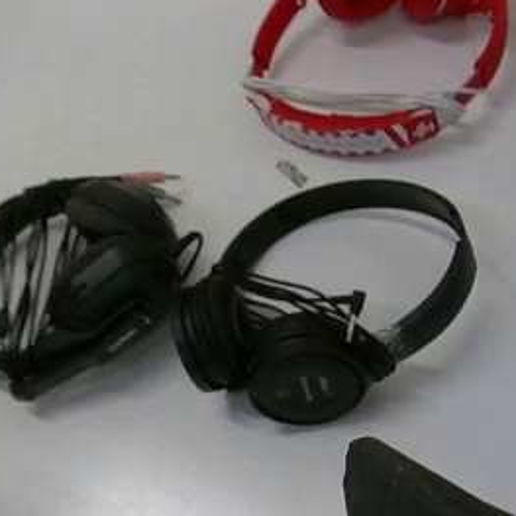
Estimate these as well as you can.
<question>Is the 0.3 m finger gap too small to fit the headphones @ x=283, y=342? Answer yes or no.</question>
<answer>No.</answer>
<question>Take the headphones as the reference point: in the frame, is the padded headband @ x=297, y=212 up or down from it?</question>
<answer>Up.</answer>
